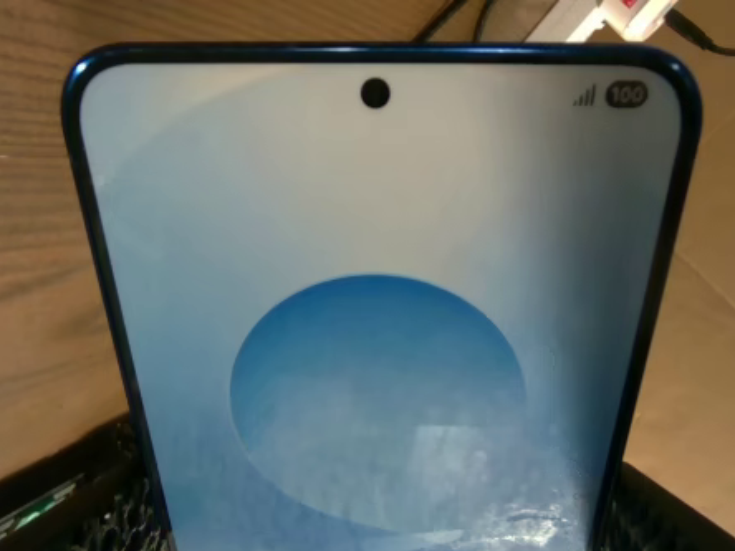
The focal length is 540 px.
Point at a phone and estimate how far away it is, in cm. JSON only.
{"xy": [383, 212], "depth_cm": 6.7}
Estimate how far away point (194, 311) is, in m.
0.073
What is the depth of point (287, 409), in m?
0.078
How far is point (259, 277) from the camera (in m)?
0.071
